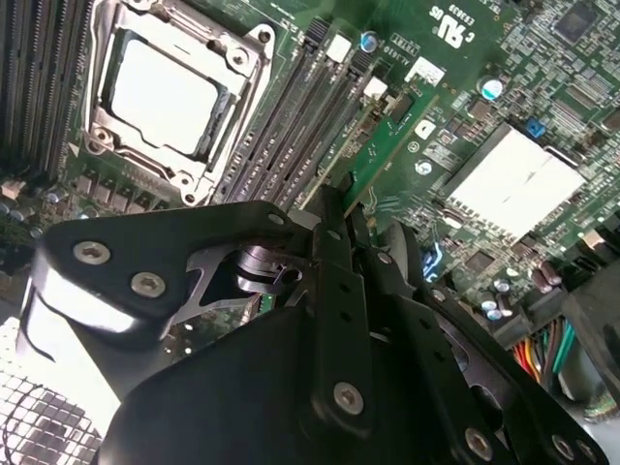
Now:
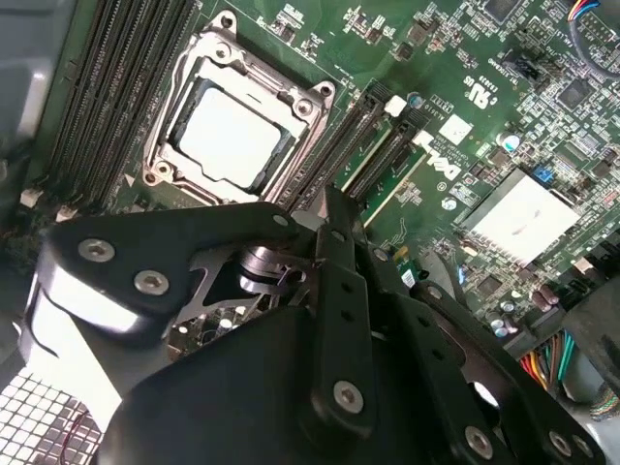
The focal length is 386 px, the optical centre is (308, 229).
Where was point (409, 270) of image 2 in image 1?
hidden
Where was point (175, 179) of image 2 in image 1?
[117, 147]
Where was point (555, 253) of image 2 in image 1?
[558, 224]
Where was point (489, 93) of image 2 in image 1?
[464, 27]
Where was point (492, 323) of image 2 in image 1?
[483, 304]
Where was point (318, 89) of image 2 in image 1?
[255, 35]
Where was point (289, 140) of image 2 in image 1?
[230, 98]
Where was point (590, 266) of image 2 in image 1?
[600, 241]
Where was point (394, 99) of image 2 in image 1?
[336, 40]
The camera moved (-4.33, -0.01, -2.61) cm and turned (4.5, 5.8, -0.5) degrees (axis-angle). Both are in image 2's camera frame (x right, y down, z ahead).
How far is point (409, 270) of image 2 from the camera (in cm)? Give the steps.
In image 1: hidden, so can't triangulate
Estimated depth ≈ 20.6 cm
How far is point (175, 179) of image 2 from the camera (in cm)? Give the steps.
In image 1: (117, 147)
Lens distortion: small
With the camera's turn undone = (117, 147) rotated by (-4.5, -5.8, 0.5) degrees = (69, 173)
Shift in x = 69 − 175 = -106 px
Pixels from centre = 69 − 308 = -239 px
Depth = (focal length × move right − pixels from centre × move ahead) / shift = (386 × (-4.33) − (-239) × (-2.61)) / (-106) = (-1671.38 − 623.79) / (-106) = -2295.17 / (-106) = 21.7 cm
